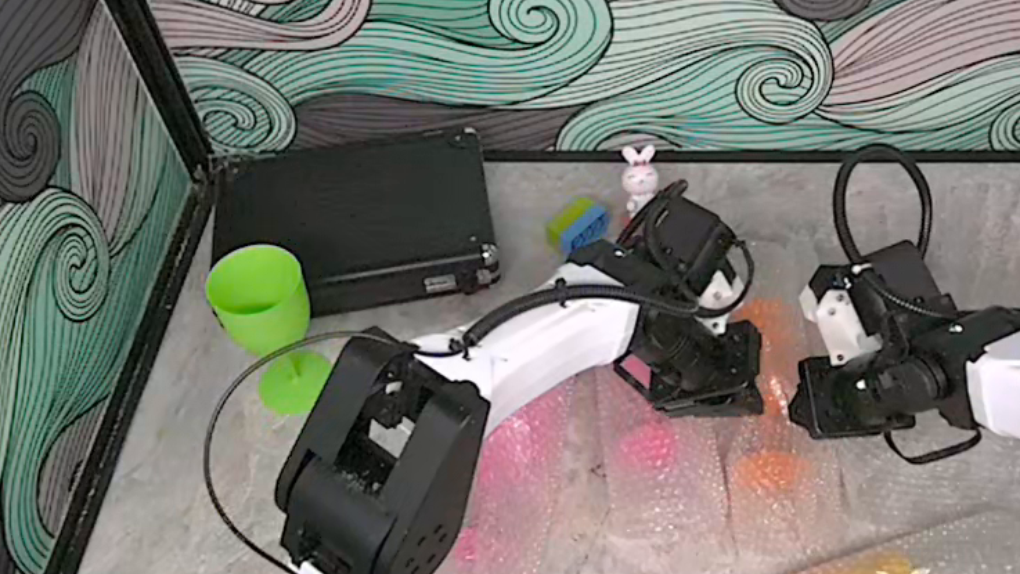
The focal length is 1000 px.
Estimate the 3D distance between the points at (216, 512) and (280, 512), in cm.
5.3
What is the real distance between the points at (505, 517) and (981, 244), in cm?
63.3
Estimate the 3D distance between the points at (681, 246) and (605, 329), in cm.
12.0
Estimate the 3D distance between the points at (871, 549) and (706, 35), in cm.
58.6
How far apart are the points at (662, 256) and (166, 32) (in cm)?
70.2
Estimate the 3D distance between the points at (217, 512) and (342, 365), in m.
0.098
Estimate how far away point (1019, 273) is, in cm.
112.6
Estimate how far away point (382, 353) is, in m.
0.560
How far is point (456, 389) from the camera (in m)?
0.563
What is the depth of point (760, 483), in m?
0.874
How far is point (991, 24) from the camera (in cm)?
113.7
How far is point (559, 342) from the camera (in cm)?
63.9
